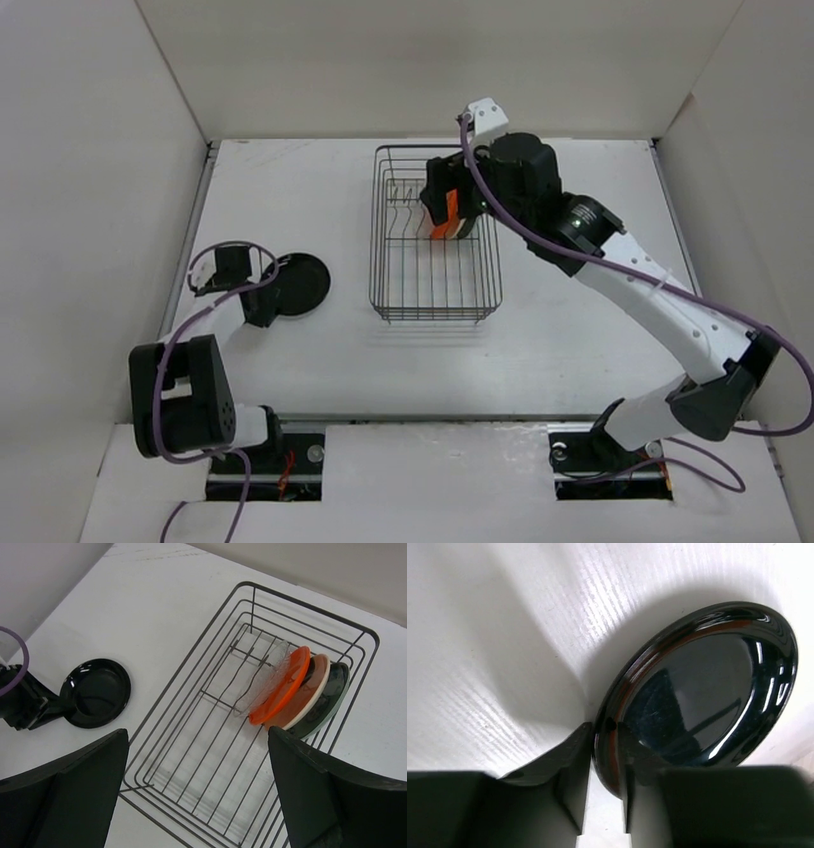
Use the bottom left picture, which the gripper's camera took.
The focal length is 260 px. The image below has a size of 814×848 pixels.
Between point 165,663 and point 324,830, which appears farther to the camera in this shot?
point 165,663

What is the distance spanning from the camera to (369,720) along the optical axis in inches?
17.96

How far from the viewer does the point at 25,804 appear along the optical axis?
65 millimetres

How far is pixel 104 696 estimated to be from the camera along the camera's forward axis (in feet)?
1.72

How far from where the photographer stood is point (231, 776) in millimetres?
448

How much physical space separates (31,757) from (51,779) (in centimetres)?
52.5

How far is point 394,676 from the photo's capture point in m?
0.48

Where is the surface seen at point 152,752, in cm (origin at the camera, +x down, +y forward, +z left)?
(10.5, 48.2, 9.5)

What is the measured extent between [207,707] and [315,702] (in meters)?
0.21

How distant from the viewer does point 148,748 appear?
0.48 metres

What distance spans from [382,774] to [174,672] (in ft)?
1.37

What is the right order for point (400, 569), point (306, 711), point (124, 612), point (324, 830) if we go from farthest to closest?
point (124, 612), point (400, 569), point (306, 711), point (324, 830)

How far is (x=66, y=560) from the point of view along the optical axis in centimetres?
65.6

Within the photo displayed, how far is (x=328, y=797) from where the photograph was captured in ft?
0.24

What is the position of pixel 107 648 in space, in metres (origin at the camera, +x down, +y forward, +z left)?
(-0.103, 0.573, 0.209)

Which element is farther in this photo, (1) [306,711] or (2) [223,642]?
(2) [223,642]

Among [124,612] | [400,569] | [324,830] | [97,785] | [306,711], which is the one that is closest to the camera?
[324,830]

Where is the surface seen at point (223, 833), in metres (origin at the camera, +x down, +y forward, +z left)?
(0.226, 0.418, -0.033)

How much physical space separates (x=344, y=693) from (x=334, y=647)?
0.637ft

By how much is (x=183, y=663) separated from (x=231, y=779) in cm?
24.7

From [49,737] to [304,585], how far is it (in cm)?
62.5

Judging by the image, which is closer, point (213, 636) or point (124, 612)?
point (213, 636)

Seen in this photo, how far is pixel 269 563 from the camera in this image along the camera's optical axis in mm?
582
